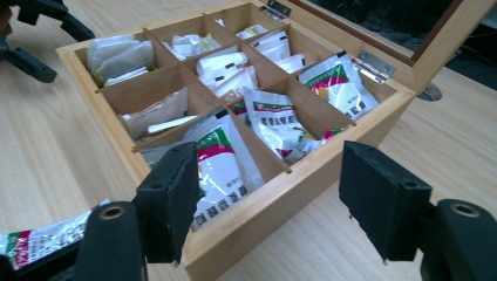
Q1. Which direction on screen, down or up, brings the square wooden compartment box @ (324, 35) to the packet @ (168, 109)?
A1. down

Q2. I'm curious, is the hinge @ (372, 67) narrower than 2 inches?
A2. Yep

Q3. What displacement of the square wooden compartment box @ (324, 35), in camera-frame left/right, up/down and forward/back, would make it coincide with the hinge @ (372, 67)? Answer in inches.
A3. right by 1.5, down by 1.7, back by 1.1

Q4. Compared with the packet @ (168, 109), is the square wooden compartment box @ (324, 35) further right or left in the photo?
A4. right

